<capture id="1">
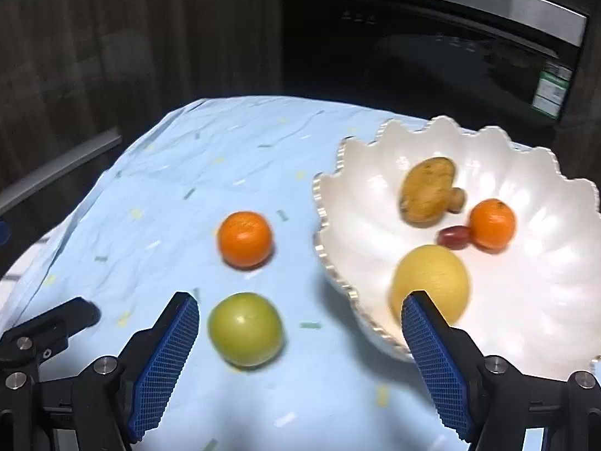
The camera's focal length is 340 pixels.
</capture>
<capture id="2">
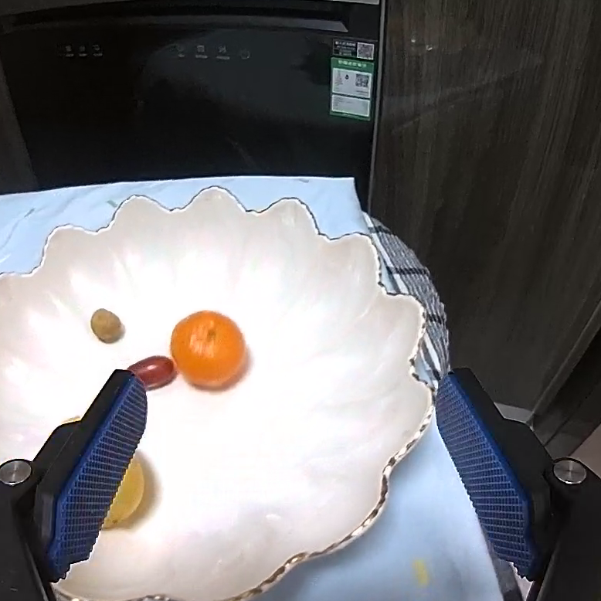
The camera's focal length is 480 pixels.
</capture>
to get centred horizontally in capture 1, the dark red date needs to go left.
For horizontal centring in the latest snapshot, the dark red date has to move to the right.
